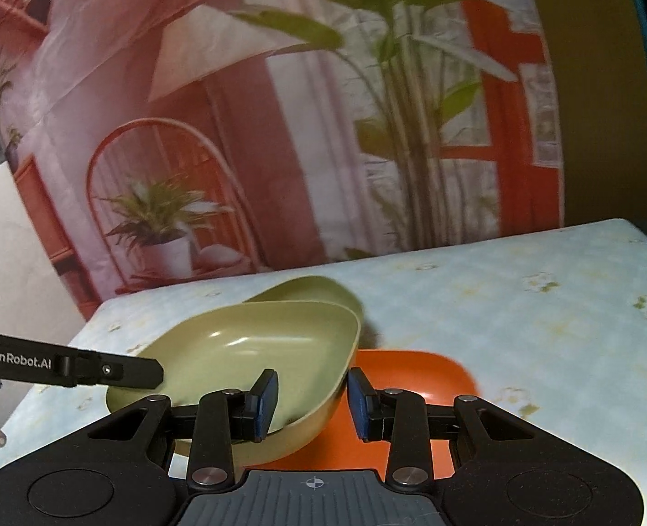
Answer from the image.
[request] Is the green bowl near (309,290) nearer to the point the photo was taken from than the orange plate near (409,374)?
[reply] no
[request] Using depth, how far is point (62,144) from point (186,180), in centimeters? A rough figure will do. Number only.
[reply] 38
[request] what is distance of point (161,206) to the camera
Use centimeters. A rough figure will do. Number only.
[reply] 61
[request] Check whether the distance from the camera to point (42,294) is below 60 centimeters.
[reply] no
